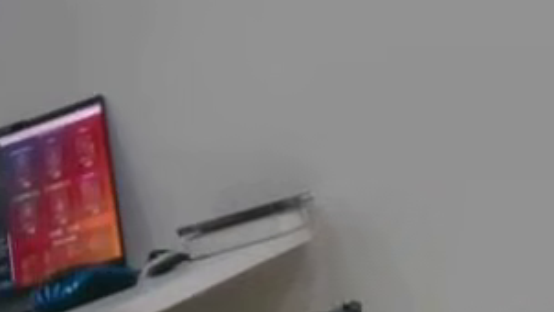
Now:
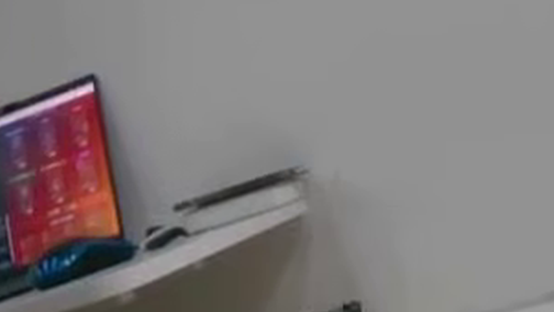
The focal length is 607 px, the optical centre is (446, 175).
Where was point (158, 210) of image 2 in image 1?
[162, 233]
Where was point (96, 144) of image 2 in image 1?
[101, 165]
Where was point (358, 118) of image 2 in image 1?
[365, 146]
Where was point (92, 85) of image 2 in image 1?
[99, 106]
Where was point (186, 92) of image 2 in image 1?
[193, 116]
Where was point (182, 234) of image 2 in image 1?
[185, 259]
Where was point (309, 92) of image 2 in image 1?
[316, 119]
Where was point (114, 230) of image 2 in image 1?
[116, 252]
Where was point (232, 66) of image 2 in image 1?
[240, 91]
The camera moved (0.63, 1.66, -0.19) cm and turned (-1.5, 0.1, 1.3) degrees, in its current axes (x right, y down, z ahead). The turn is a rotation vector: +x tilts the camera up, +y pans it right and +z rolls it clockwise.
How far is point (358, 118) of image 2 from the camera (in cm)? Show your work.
Same point in image 1: (365, 146)
Lens distortion: small
Without the rotation = (365, 146) rotated by (1.5, -0.1, -1.3) degrees = (363, 132)
Shift in y = 132 - 118 = 14 px
Pixels from centre = 132 - 175 = -43 px
Depth = (focal length * move down - pixels from centre * move ahead) / shift = (607 * 1.66 - (-43) * (-0.19)) / 14 = (1007.62 - 8.17) / 14 = 999.45 / 14 = 71.4 cm
